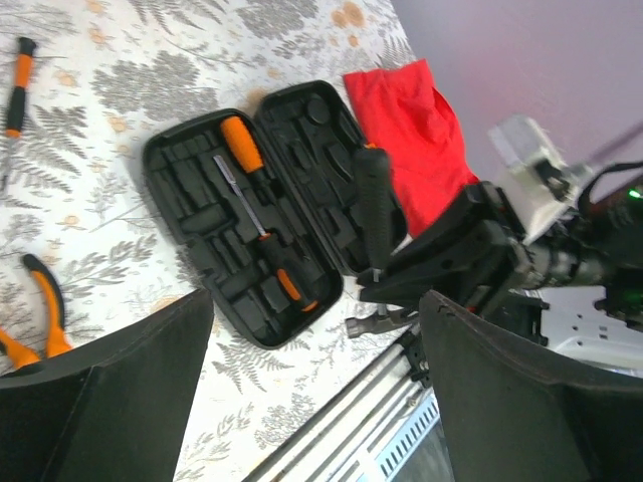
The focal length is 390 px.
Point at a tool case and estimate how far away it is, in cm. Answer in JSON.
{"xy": [306, 135], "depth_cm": 50.8}
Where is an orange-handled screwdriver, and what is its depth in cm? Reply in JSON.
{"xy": [25, 44], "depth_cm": 34.9}
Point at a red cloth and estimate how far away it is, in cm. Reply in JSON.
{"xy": [405, 115], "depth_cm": 62.2}
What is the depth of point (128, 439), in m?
0.085
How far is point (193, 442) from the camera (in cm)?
37.3
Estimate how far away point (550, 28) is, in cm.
61.0
